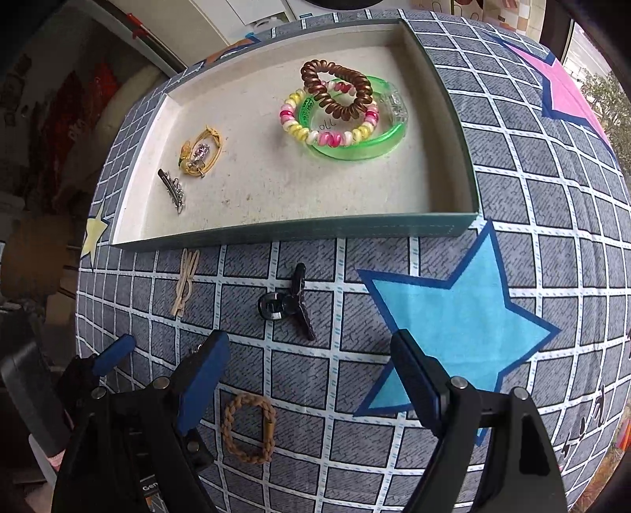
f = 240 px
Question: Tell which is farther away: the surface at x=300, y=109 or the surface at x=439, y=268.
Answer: the surface at x=300, y=109

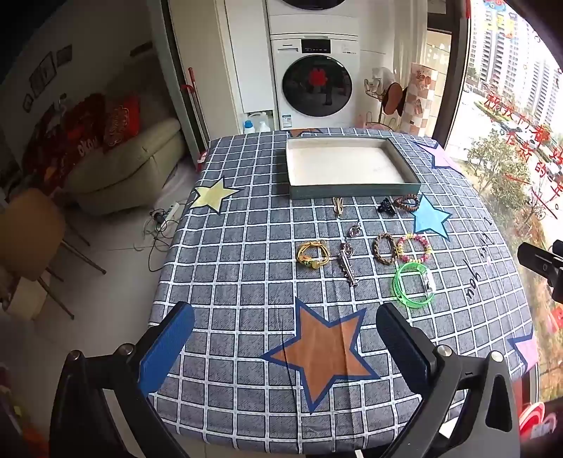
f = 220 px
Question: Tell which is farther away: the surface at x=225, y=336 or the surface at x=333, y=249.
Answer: the surface at x=333, y=249

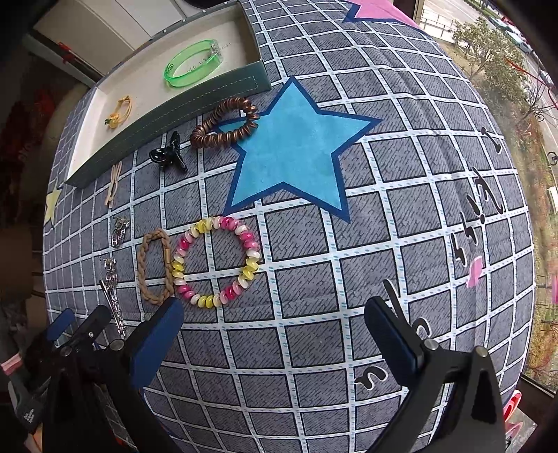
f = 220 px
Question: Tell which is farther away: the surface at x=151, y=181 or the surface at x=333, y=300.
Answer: the surface at x=151, y=181

